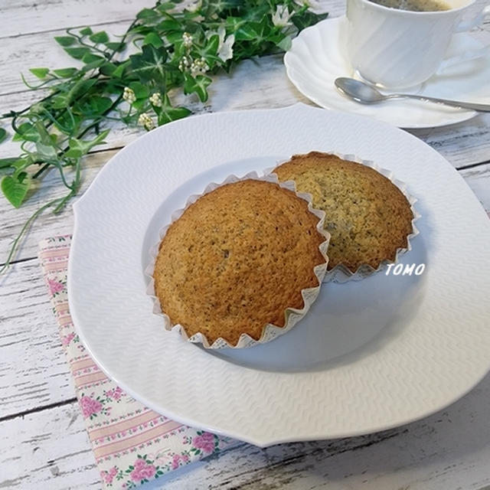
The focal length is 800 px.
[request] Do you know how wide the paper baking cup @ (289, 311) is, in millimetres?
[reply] 83 millimetres.
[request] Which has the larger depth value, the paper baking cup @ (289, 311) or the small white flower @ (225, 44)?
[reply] The small white flower.
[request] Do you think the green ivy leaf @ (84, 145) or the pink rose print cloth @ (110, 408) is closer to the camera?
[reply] The pink rose print cloth.
